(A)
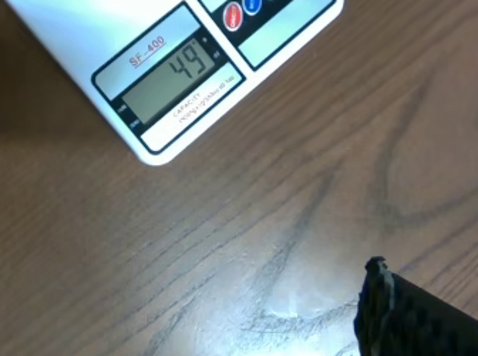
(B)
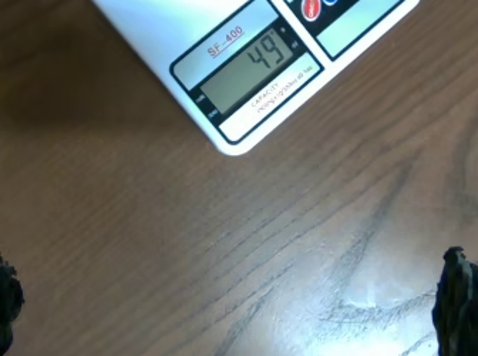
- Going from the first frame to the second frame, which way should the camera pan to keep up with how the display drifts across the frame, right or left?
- Right
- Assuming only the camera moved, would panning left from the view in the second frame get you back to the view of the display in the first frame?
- No
